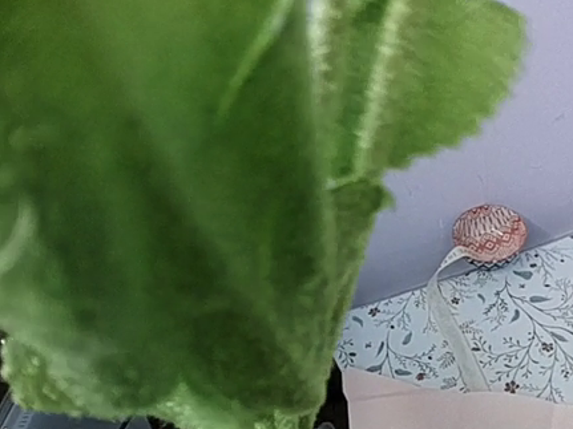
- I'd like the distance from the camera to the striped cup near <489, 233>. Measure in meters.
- 0.656 m.
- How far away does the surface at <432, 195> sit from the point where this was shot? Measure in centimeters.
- 67.9 cm.
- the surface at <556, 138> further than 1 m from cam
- No.
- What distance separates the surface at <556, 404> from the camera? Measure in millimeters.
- 407 mm.
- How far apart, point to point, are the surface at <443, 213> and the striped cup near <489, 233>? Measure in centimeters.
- 8.2 cm.
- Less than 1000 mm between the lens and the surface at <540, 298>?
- Yes.
